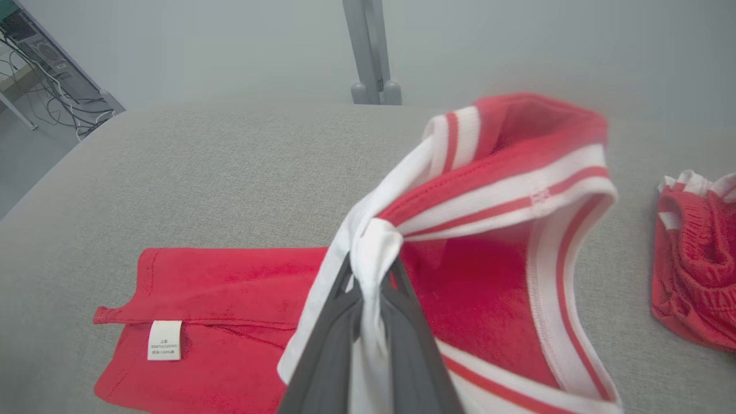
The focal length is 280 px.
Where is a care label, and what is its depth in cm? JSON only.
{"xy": [164, 340], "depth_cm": 22.6}
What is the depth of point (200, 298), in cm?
24.4
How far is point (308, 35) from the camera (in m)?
0.622
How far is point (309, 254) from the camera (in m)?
0.261
